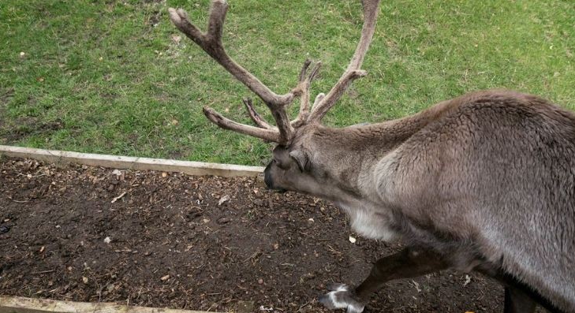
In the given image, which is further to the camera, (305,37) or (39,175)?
(305,37)

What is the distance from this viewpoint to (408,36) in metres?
6.37

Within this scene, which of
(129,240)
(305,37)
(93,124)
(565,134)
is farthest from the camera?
(305,37)

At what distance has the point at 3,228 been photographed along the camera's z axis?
3862 millimetres

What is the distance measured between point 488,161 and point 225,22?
4.96 meters

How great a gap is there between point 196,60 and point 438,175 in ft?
13.7

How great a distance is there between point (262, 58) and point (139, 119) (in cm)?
190

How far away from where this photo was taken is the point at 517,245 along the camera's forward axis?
2.55 m

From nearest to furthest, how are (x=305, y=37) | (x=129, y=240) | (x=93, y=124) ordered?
(x=129, y=240) → (x=93, y=124) → (x=305, y=37)

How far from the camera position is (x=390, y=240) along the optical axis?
10.7 ft

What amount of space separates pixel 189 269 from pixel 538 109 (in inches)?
115

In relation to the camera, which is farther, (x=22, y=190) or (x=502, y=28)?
(x=502, y=28)

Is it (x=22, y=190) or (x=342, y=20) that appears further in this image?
(x=342, y=20)

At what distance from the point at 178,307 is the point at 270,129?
5.35 ft

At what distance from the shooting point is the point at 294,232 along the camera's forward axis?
399 centimetres

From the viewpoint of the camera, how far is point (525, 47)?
20.6 ft

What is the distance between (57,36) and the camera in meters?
6.16

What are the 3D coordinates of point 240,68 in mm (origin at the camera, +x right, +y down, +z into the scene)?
(-333, -626, 3007)

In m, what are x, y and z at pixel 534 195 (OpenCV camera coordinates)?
(1.47, 0.23, 2.49)

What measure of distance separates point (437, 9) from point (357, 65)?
13.6ft

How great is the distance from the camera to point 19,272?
3.58 meters

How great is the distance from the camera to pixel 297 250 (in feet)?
12.7

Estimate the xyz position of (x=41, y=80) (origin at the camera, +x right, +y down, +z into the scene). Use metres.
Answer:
(-3.23, -0.99, 5.53)
